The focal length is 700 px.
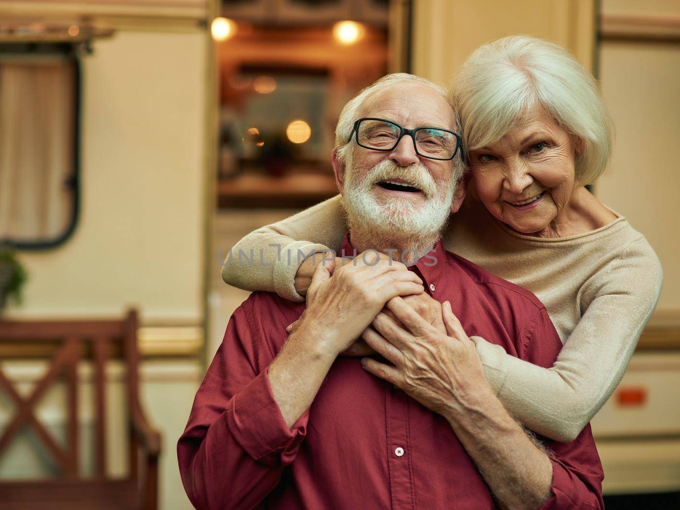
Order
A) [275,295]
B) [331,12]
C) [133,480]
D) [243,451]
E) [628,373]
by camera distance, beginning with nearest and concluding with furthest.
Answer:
[243,451] < [275,295] < [133,480] < [628,373] < [331,12]

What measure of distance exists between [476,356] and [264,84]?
488 centimetres

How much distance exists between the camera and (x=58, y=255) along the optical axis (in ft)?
10.6

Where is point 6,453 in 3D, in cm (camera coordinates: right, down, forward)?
(-151, 90, 315)

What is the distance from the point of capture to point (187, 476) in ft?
4.39

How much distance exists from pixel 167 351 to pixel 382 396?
213 centimetres

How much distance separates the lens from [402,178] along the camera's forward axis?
56.0 inches

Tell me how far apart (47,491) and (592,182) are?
99.2 inches

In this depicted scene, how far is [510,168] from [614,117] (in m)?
2.49

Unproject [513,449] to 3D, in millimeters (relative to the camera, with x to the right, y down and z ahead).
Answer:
(310, 347, 1261)

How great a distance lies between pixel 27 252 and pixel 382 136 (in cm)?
233

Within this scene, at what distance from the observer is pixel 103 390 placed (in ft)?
10.4

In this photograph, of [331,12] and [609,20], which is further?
[331,12]

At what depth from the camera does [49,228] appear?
3.23 meters

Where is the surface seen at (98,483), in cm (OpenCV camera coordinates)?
(-105, 99, 302)

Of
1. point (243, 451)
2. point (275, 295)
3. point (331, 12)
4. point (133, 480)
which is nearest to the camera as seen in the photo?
point (243, 451)

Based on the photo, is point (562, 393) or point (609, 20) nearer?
point (562, 393)

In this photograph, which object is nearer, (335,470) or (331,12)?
(335,470)

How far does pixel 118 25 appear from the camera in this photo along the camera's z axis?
316cm

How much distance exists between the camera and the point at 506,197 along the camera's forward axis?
147 cm

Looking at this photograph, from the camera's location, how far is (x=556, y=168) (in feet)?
4.62

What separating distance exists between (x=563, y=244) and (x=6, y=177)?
8.62 feet

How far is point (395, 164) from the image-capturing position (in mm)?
1418
